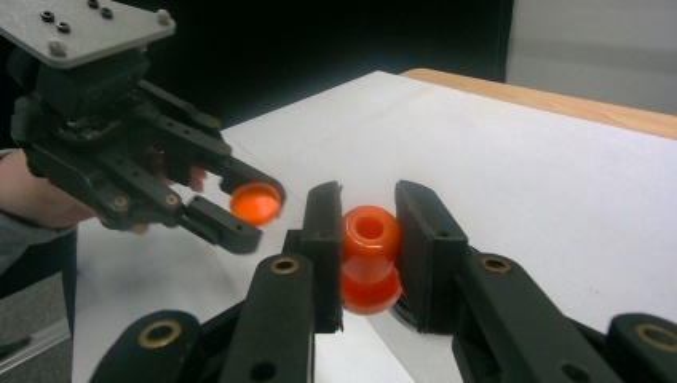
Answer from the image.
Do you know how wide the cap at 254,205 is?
roughly 1.1 inches
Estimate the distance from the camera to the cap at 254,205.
roughly 7.4 inches
